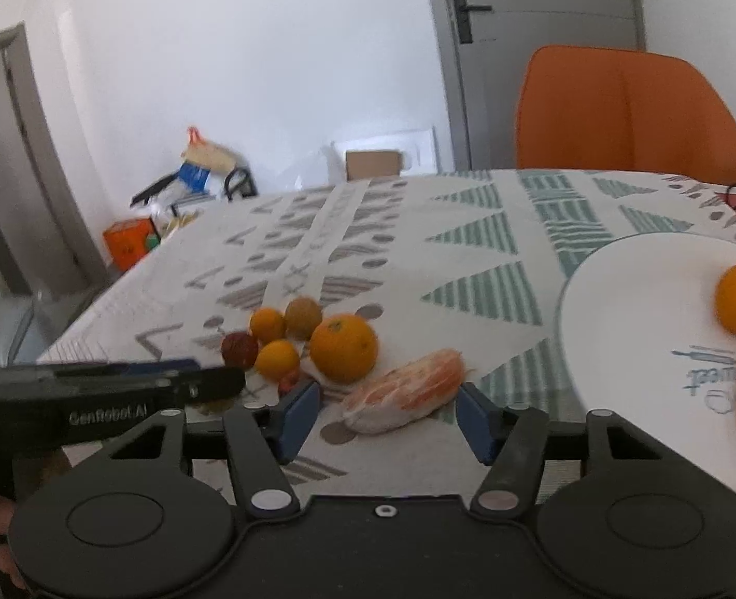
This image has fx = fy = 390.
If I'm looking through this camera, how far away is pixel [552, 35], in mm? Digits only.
1130

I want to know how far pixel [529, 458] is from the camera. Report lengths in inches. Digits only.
2.7

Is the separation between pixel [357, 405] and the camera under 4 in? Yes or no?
no

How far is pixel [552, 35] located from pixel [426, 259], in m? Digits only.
1.474

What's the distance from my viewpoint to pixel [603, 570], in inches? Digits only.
1.4

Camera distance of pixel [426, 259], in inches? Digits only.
11.5

